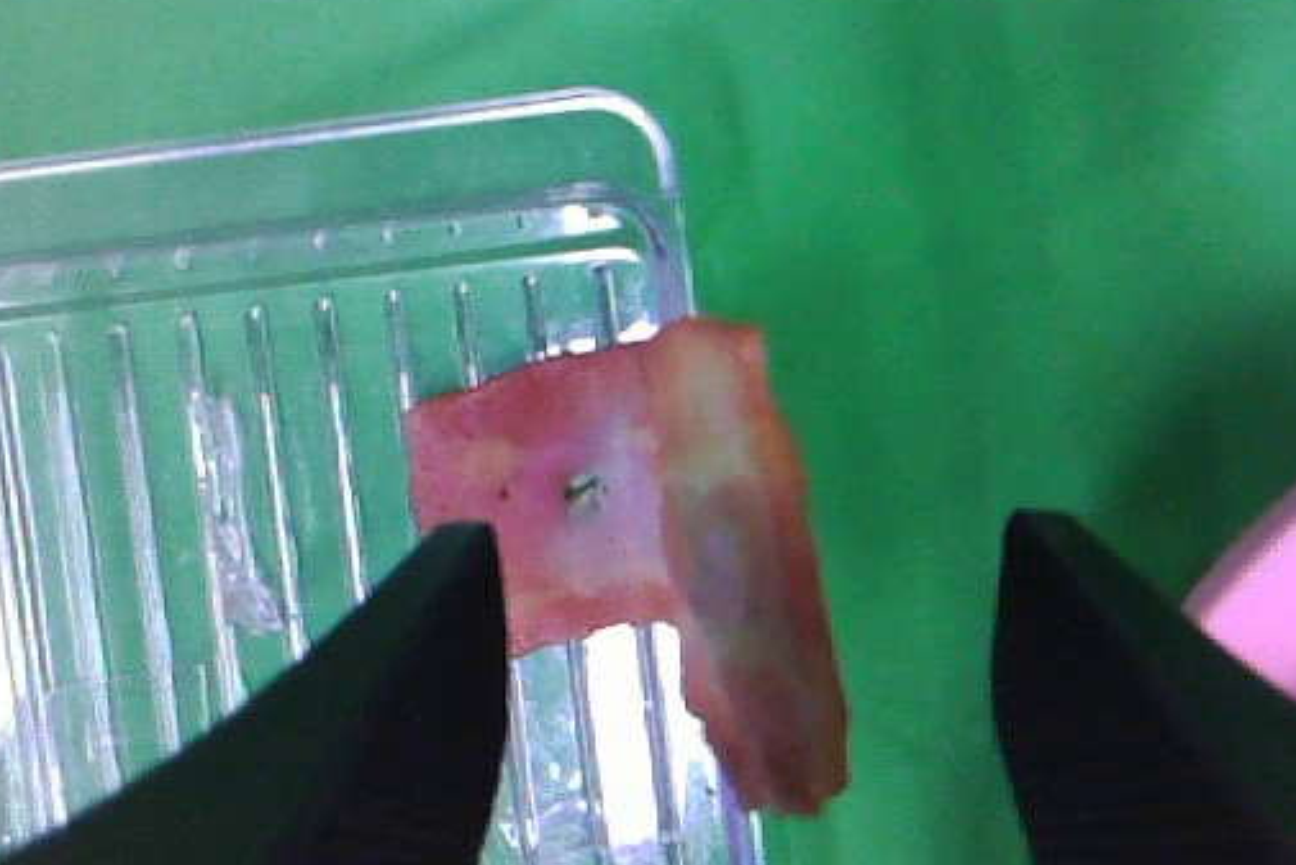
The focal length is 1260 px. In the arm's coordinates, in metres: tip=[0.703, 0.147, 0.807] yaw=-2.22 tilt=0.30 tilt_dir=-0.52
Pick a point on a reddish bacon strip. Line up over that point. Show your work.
Reddish bacon strip: pixel (632, 471)
Where the gripper would land: (743, 607)
Gap right in the image ≈ -0.018 m
Gap up in the image ≈ -0.004 m
Image right, in the arm's axes = (cos(yaw), sin(yaw)) = (cos(-2.22), sin(-2.22)) = (-0.605, -0.797)
Image up, in the arm's axes = (-sin(yaw), cos(yaw)) = (0.797, -0.605)
Move = gap right × image right + gap up × image up = -0.018 × (-0.605, -0.797) + (-0.004) × (0.797, -0.605) = (0.008, 0.017) m
Goal = tip + move = (0.703, 0.147) + (0.008, 0.017) = (0.711, 0.164) m
Distance to move = √(0.008² + 0.017²) = 0.019 m
Already lined up (within 0.02 m)? 0.019 < 0.02, so yes
